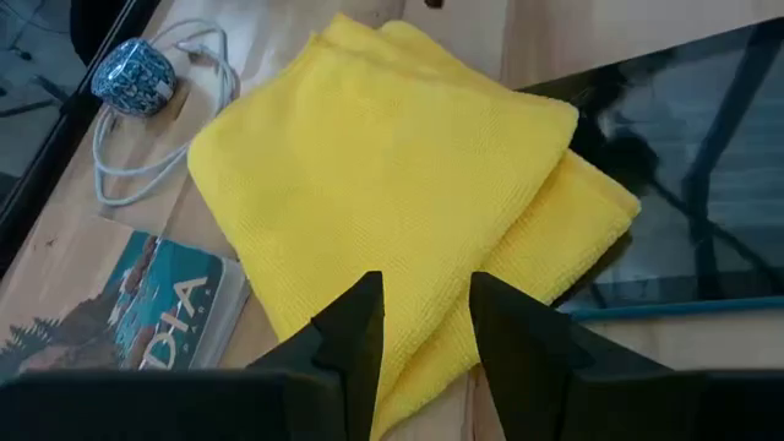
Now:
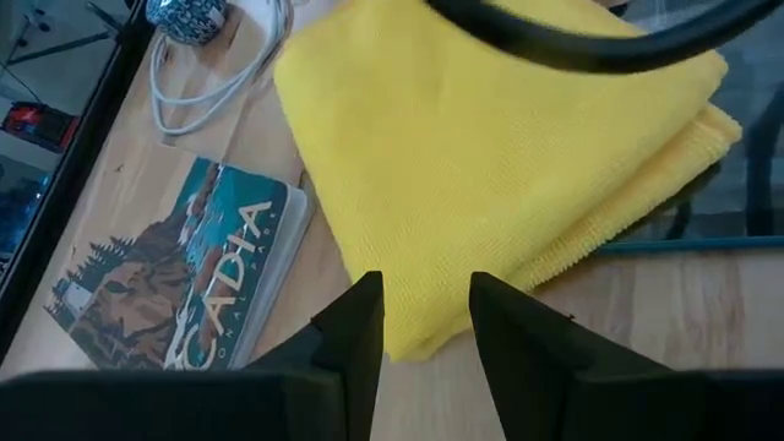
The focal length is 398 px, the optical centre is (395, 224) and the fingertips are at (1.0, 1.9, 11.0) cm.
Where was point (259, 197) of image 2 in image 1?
[194, 273]
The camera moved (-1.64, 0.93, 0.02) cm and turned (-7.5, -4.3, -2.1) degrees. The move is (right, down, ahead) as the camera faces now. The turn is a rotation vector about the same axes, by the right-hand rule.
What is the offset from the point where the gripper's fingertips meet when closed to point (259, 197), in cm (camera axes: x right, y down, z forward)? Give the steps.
Same point in image 1: (194, 273)
Lens distortion: small
Without the rotation = (194, 273) rotated by (7.5, 4.3, 2.1) degrees = (231, 213)
Parallax in x = 231 − 259 = -28 px
Pixels from centre = 231 − 395 = -164 px
Depth = (focal length × move right − pixels from centre × move ahead) / parallax = (398 × (-1.64) − (-164) × 0.02) / (-28) = (-652.72 − (-3.28)) / (-28) = -649.44 / (-28) = 23.2 cm
Right of the camera = (x − centre x) × depth / focal length = (259 − 395) × 23.2 / 398 = -7.9 cm
Down from the camera = (y − centre y) × depth / focal length = (197 − 224) × 23.2 / 398 = -1.6 cm
Offset = (right, down, depth) − fingertips = (-7.9, -1.6, 23.2) − (1.0, 1.9, 11.0) = (-8.9, -3.5, 12.2) cm
Between the fingers? no
